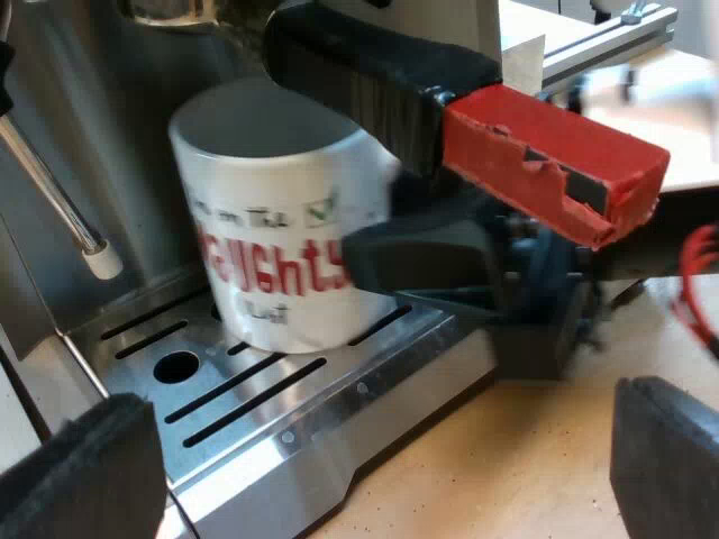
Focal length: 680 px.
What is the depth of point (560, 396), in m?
0.336
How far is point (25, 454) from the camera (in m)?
0.268
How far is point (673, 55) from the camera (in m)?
0.629
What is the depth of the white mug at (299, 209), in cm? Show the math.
Physical size ~ 8.0 cm
Endpoints: (197, 237), (393, 185)
Apparent size = sqrt((393 - 197)**2 + (237 - 185)**2) = 203 px
Depth = focal length * physical size / apparent size = 680 * 8.0 / 203 = 26.8 cm
